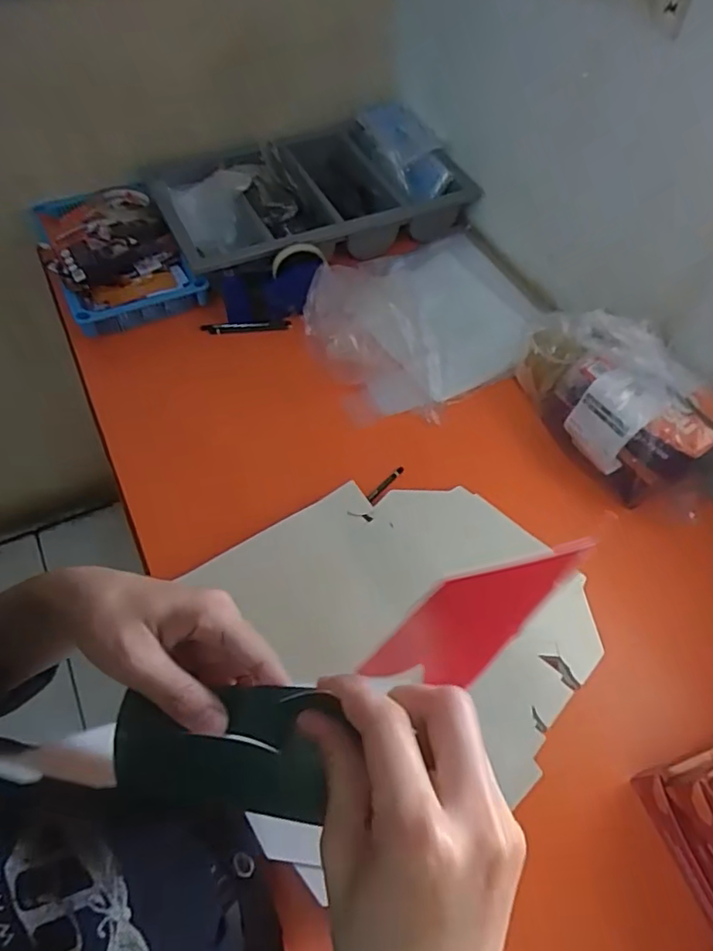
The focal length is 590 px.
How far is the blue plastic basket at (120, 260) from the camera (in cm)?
94.8
